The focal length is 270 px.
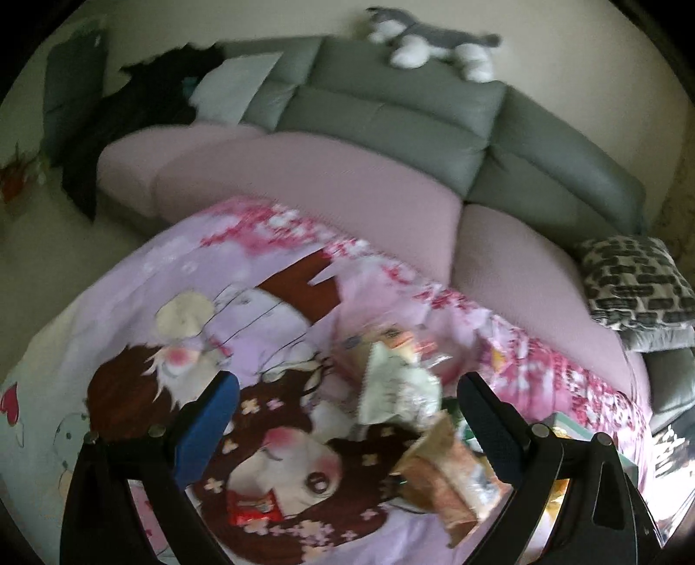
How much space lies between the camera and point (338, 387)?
0.234 m

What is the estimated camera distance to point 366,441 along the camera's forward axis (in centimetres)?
20.6

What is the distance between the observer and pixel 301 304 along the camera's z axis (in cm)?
28.1

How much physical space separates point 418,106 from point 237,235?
83.0 centimetres

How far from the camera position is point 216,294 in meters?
0.261

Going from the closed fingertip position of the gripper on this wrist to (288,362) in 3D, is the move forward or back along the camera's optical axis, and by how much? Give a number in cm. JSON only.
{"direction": "forward", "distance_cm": 10.3}

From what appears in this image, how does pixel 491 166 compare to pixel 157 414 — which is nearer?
pixel 157 414

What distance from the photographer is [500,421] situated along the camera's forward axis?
7.2 centimetres

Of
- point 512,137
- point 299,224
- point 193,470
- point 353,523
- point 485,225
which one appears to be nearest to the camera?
point 193,470

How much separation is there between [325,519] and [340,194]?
537mm

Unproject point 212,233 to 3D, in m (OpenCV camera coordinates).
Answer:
(-0.186, -0.091, 0.330)

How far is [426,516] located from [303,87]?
129.8 cm

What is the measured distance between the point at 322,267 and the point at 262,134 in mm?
857

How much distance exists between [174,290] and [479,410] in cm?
29.4

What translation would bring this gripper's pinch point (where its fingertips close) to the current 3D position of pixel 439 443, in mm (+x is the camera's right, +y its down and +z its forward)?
(66, 66, 30)

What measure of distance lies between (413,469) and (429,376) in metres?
0.088

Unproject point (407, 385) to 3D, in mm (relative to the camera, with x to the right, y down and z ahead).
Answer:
(48, 67, 197)

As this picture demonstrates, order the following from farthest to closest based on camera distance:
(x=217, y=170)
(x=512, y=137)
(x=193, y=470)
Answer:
(x=512, y=137), (x=217, y=170), (x=193, y=470)

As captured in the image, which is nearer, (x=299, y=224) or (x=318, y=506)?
(x=318, y=506)

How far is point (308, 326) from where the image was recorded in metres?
0.265

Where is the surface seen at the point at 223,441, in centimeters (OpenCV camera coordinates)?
(-9.9, 11.5, 17.6)

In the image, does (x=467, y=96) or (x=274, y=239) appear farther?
(x=467, y=96)

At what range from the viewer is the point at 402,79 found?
28.01 inches

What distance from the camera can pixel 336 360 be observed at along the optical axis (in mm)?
250

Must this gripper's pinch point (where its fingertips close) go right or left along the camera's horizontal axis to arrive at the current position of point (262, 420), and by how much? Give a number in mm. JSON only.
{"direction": "left", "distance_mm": 70}

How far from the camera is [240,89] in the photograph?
789 millimetres

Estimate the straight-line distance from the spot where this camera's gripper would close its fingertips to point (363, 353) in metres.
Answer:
0.102
